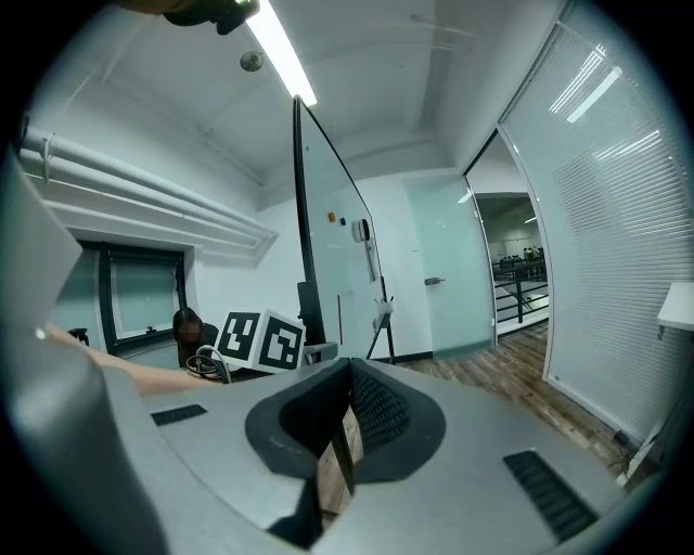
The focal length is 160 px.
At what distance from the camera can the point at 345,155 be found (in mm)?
2204

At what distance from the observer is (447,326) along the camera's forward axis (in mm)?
1839

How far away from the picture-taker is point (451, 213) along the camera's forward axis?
1813 mm

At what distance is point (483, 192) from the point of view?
6.035ft

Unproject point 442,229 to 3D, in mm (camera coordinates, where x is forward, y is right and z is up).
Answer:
(1841, 1164, 616)

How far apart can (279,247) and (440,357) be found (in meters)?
2.738

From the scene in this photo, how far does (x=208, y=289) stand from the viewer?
156.0 centimetres

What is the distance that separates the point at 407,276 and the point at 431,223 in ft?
2.424

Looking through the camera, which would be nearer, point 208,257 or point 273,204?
point 208,257

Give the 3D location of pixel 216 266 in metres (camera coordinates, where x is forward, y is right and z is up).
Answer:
(1.713, -1.658, 0.156)

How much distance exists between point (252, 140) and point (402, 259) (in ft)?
8.956

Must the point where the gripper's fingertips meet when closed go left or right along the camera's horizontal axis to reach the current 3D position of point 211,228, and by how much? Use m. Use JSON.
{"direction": "left", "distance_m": 1.704}

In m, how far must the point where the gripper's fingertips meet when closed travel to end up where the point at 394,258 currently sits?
1.978

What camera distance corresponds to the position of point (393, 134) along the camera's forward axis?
205.6 cm

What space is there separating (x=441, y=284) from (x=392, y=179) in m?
1.527

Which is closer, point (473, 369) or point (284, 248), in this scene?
point (473, 369)

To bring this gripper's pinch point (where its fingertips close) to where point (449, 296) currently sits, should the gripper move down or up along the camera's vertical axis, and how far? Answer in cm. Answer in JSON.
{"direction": "down", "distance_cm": 16.7}

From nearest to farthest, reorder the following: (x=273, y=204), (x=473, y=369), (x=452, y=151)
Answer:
(x=473, y=369)
(x=452, y=151)
(x=273, y=204)

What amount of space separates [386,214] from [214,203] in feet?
6.363

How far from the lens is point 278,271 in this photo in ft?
7.687

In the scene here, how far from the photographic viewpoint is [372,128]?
2086 mm

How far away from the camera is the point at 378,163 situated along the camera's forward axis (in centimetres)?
209.8

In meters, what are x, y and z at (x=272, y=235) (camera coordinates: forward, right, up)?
(2.317, -1.166, 0.651)

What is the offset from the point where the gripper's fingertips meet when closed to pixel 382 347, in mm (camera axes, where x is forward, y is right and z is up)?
(1932, 436, -851)

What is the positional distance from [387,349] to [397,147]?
292.3 cm

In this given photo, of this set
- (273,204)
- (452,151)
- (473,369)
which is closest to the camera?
(473,369)

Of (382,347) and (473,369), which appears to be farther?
(382,347)
